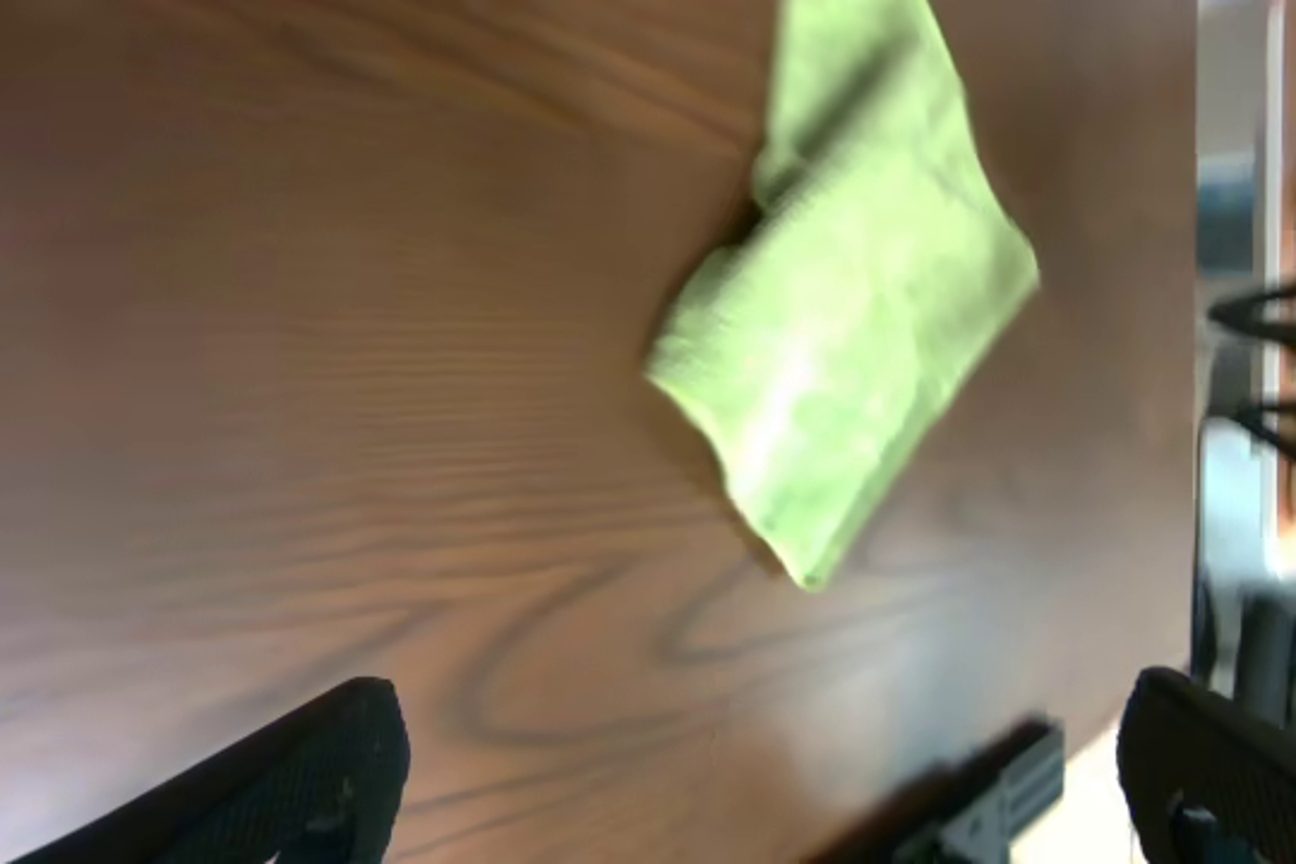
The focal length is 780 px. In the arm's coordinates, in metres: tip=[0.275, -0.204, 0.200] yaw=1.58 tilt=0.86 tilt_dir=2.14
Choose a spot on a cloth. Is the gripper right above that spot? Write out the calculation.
Cloth: at (850, 313)
Spot straight below the gripper: (277, 517)
Offset right in the picture ≈ 0.275 m
Offset up in the picture ≈ 0.086 m
Picture right, in the arm's axes = (cos(yaw), sin(yaw)) = (cos(1.58), sin(1.58)) = (-0.009, 1.000)
Picture up, in the arm's axes = (-sin(yaw), cos(yaw)) = (-1.000, -0.009)
Move = offset right · picture right + offset up · picture up = 0.275 · (-0.009, 1.000) + 0.086 · (-1.000, -0.009) = (-0.088, 0.274) m
Goal = tip + move = (0.275, -0.204) + (-0.088, 0.274) = (0.187, 0.070) m
Distance to move = √((-0.088)² + 0.274²) = 0.288 m
Lined up (within 0.02 m)? 0.288 ≥ 0.02, so no
